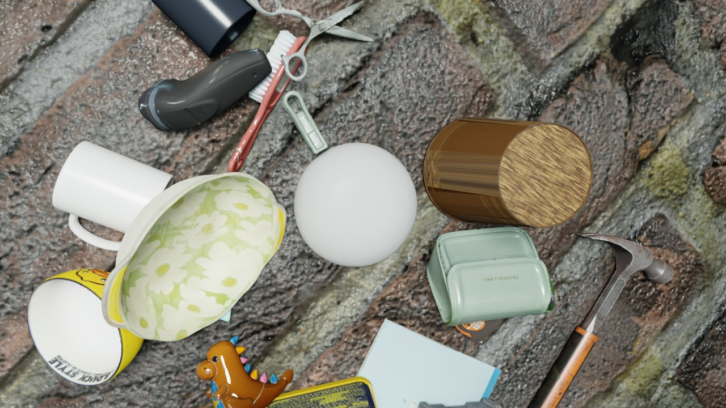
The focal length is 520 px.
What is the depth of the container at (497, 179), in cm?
56.9
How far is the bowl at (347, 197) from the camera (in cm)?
60.4
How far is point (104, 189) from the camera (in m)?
0.51
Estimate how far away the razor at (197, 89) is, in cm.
54.4
